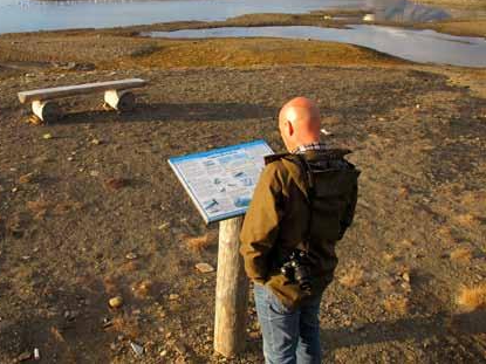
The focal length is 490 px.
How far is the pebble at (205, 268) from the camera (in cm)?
523.0
